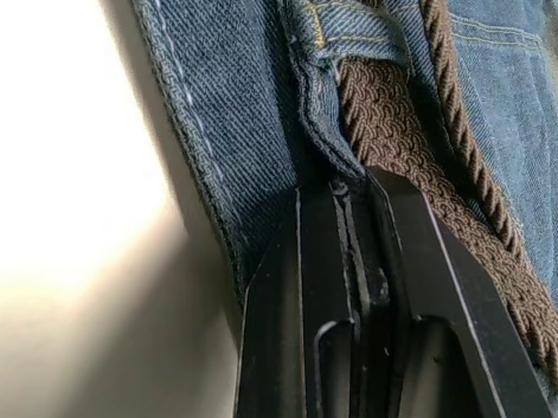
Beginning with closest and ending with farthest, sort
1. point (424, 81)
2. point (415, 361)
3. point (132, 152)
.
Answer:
point (415, 361)
point (132, 152)
point (424, 81)

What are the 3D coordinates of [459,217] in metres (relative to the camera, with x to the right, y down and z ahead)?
(0.041, 0.002, 0.104)

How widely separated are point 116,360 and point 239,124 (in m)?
0.046

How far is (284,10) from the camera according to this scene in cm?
9.4

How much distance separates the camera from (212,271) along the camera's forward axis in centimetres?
9.1

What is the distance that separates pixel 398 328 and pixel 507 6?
0.202m

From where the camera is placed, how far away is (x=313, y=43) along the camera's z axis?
9.1 centimetres

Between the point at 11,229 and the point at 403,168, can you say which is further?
the point at 403,168

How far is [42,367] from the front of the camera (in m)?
0.071

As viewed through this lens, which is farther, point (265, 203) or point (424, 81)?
point (424, 81)

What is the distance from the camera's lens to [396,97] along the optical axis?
0.106m

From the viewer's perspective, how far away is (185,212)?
88 millimetres

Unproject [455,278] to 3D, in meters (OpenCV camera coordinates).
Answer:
(0.024, 0.009, 0.062)

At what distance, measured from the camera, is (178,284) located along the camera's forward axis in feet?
0.281

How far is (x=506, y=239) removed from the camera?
0.342 ft

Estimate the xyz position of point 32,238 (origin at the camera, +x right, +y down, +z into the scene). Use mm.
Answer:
(-36, 4, 72)

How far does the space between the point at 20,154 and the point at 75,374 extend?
34 millimetres

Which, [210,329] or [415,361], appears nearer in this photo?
[415,361]

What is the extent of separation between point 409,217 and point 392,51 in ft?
0.158

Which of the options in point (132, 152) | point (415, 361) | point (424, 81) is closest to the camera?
point (415, 361)

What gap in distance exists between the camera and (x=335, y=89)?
3.84 inches

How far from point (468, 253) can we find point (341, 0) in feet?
0.198

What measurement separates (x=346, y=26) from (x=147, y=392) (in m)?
0.079
